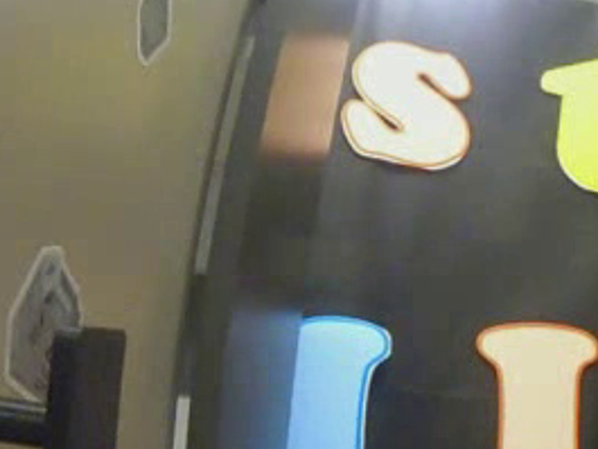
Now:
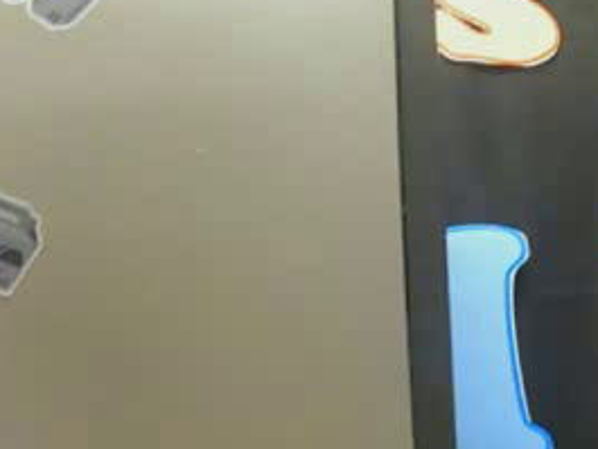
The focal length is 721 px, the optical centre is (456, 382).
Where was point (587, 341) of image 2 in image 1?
[433, 440]
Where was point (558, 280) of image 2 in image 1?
[414, 380]
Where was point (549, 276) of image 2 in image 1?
[406, 375]
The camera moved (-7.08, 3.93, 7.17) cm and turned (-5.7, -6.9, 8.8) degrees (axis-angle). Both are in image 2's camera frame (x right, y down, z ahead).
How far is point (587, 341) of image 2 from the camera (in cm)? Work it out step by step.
In image 1: (433, 440)
Lens distortion: too large to triangulate
Depth by eye: about 83.6 cm
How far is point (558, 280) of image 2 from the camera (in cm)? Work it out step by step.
In image 1: (414, 380)
Lens distortion: too large to triangulate
Depth by eye: about 83.0 cm
